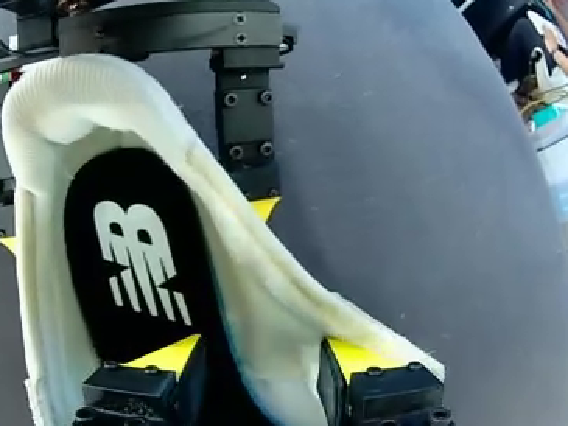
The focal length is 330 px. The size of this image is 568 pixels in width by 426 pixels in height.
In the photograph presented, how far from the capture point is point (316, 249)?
0.190 meters

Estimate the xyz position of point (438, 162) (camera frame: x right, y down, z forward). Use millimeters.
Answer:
(121, -39, 236)

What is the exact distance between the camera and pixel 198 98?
19.4cm

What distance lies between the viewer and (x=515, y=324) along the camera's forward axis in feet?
0.734

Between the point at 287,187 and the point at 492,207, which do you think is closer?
the point at 287,187

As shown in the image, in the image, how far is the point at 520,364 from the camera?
21.7 cm

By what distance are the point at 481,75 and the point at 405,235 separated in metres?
0.234

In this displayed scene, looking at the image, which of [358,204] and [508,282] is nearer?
[358,204]

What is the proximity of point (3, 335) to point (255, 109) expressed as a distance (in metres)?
0.182

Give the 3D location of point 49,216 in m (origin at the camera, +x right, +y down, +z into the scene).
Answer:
(-0.071, 0.001, 0.081)

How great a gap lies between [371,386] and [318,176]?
145mm

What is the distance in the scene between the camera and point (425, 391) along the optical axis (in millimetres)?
70

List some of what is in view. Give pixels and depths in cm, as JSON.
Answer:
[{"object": "black insole", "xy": [139, 283], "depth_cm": 12.7}, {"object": "side wall", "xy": [285, 283], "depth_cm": 9.6}]

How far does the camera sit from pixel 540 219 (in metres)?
0.266

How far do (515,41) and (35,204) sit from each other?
6.539 feet

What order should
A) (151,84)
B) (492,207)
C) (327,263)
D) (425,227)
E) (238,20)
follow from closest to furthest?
(151,84)
(238,20)
(327,263)
(425,227)
(492,207)

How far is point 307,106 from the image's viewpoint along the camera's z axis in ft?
0.702

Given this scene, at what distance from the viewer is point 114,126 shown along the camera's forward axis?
0.074 meters
